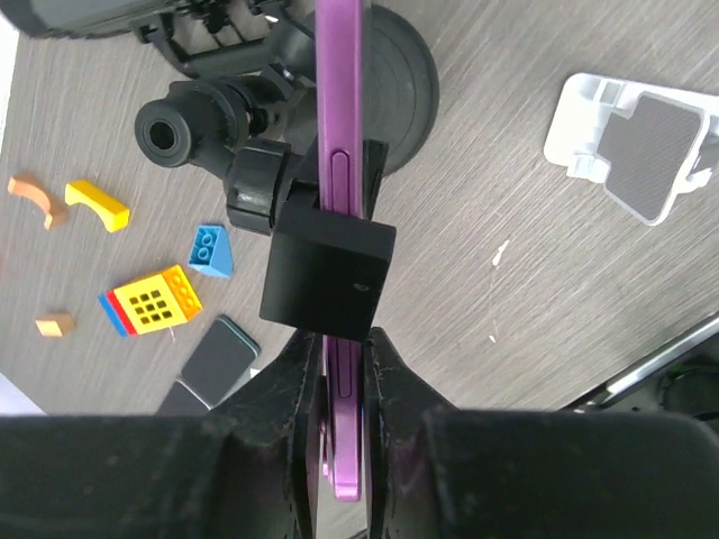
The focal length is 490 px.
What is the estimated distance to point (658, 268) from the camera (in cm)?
38.7

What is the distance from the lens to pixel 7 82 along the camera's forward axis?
1.888ft

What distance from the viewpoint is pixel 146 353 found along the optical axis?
0.689 metres

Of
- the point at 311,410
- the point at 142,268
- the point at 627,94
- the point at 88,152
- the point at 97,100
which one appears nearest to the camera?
the point at 311,410

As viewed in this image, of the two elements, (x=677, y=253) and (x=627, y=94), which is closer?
(x=627, y=94)

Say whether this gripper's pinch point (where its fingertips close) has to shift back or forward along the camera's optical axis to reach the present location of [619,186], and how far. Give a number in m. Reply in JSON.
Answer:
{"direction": "forward", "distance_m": 0.155}

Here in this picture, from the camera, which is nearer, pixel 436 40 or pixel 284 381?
pixel 284 381

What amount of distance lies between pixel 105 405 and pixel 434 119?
0.720 metres

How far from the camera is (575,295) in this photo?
42.1 cm

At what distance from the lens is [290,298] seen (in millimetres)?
111

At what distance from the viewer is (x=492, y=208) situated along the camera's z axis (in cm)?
41.8

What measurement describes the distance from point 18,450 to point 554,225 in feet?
1.372

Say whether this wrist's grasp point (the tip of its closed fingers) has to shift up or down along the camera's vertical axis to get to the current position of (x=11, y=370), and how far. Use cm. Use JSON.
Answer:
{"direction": "down", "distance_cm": 16.6}

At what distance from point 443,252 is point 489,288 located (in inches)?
2.11

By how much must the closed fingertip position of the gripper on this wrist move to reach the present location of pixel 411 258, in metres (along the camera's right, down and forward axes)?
(0.055, -0.028, 0.317)

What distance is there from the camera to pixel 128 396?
2.480 feet

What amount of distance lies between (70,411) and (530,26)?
0.915 metres

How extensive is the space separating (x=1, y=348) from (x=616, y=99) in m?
0.999

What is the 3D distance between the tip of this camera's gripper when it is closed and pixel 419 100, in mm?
265

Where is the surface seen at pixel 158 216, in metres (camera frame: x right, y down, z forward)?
(-0.237, -0.063, 0.570)

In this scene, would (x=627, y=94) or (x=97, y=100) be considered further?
(x=97, y=100)

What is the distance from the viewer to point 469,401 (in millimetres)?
509

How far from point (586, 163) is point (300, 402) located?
328 mm

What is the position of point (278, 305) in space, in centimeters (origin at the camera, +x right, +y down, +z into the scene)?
(-1.9, 0.8, 11.2)

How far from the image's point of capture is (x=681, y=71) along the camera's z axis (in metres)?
0.330

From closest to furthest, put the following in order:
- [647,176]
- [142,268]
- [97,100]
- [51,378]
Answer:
[647,176] → [97,100] → [142,268] → [51,378]

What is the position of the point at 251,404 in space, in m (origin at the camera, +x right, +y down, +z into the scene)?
(-0.018, 0.022, 0.080)
